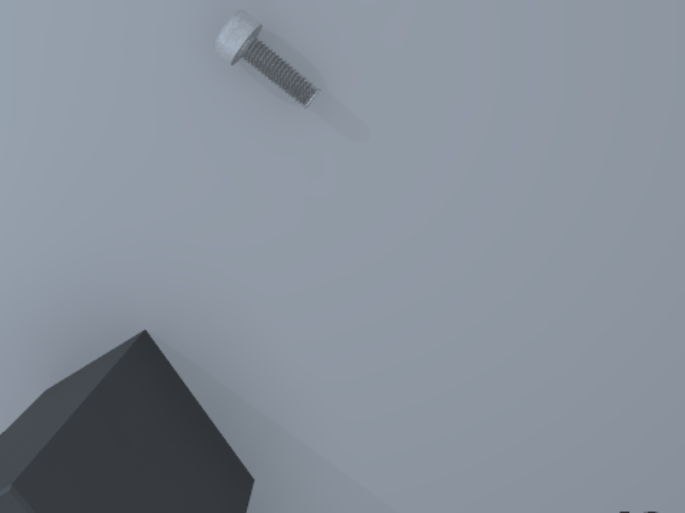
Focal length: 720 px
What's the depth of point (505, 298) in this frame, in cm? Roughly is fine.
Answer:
It's 24 centimetres away.
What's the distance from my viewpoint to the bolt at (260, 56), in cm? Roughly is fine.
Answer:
That's 21 centimetres.
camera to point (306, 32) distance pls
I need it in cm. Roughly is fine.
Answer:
Point (306, 32) sits about 22 centimetres away.
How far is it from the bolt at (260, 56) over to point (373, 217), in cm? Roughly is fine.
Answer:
It comes to 6 centimetres.
